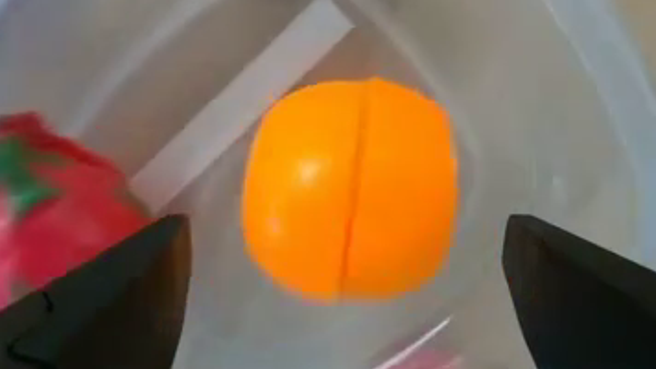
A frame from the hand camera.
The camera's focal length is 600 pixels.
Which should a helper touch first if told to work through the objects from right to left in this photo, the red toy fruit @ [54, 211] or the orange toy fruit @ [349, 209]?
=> The orange toy fruit
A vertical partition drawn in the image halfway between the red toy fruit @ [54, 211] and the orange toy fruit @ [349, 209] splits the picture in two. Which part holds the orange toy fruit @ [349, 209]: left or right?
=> Right
